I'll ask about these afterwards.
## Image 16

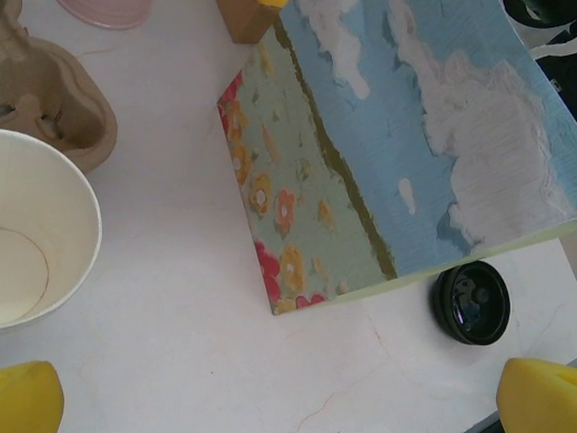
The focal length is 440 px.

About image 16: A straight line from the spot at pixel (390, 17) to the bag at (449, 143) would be 73mm long.
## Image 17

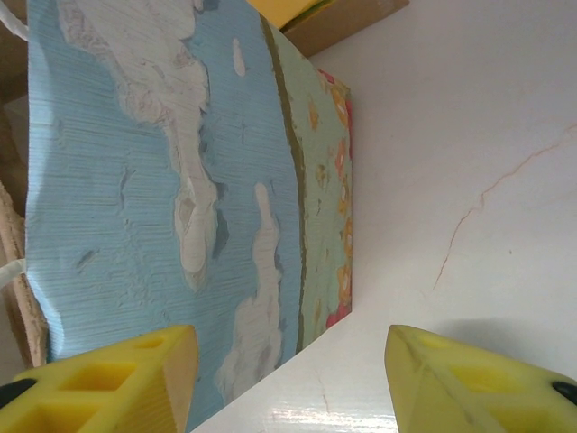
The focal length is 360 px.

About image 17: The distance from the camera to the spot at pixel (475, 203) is 287mm.
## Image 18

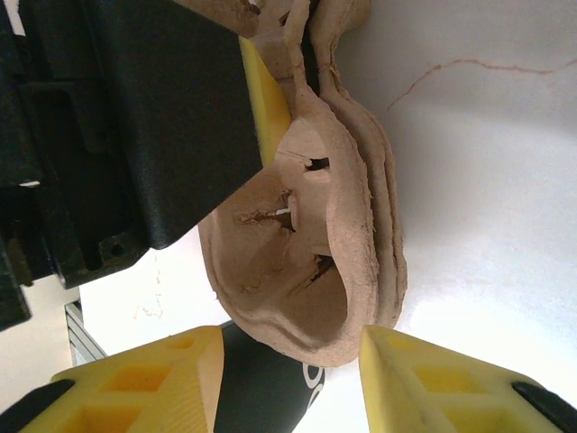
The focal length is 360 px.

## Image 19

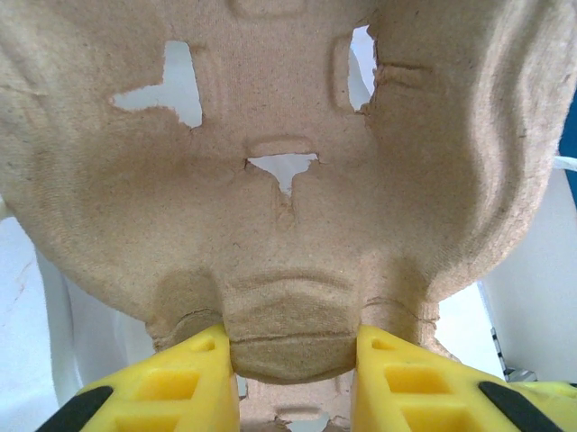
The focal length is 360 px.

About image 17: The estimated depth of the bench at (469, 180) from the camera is 291mm.
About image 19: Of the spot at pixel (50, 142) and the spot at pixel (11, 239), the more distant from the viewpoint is the spot at pixel (11, 239).
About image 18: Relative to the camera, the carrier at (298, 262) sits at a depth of 184mm.
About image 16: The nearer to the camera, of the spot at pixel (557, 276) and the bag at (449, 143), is the bag at (449, 143).
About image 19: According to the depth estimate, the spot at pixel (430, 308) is 84mm from the camera.
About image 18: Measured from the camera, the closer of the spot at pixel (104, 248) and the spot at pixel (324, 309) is the spot at pixel (104, 248).
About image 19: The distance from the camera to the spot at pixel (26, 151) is 64mm.
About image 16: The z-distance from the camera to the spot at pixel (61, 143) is 314mm.
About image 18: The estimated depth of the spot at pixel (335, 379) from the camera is 219mm.
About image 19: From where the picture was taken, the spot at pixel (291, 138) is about 95mm away.
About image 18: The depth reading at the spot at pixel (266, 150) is 101mm.
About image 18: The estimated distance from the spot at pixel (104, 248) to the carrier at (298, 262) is 118mm.
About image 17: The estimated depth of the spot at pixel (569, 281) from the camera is 255mm.
